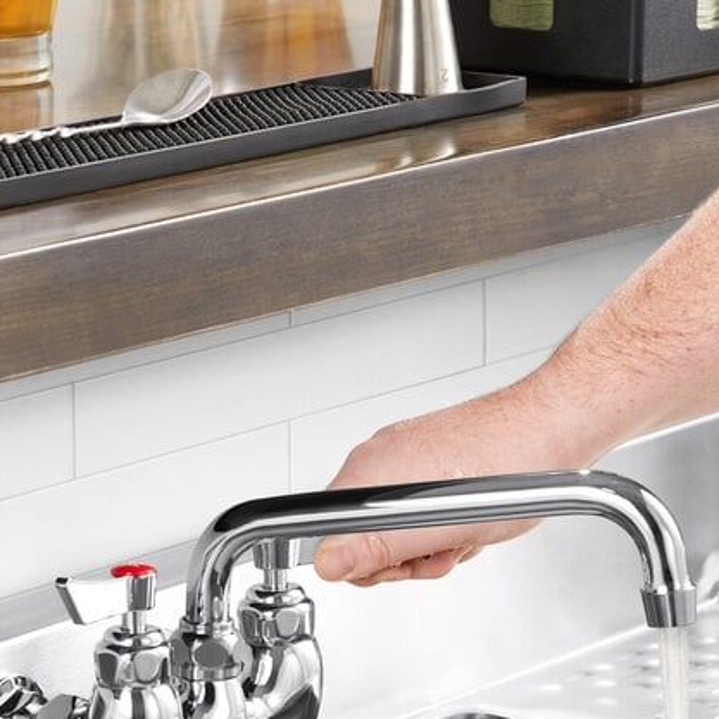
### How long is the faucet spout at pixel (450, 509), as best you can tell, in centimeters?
Probably 18.4 cm.

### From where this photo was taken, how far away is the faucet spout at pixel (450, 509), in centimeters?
142.5 cm, roughly.

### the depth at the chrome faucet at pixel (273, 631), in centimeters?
I'd say 160.5 cm.

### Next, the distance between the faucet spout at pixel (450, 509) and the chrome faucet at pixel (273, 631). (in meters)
Just about 0.202 m.

